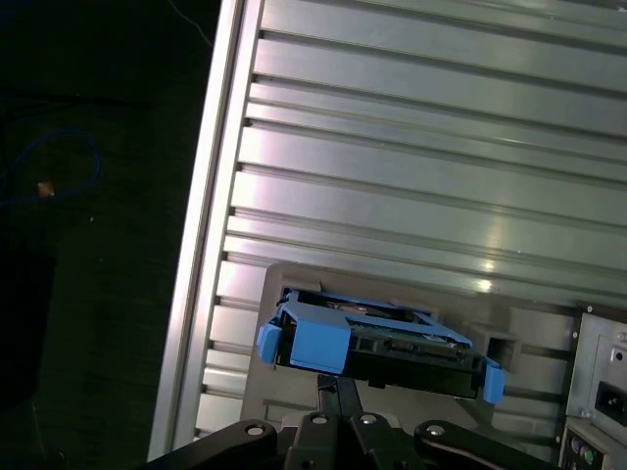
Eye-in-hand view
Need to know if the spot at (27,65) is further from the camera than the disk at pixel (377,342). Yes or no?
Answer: yes
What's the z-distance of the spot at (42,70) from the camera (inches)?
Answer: 45.6 in
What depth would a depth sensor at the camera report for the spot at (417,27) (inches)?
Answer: 13.5 in
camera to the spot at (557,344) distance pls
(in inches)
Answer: 13.6 in
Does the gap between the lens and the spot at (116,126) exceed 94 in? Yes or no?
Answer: no
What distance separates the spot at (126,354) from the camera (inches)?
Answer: 46.0 in
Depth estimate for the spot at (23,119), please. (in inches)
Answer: 45.5 in
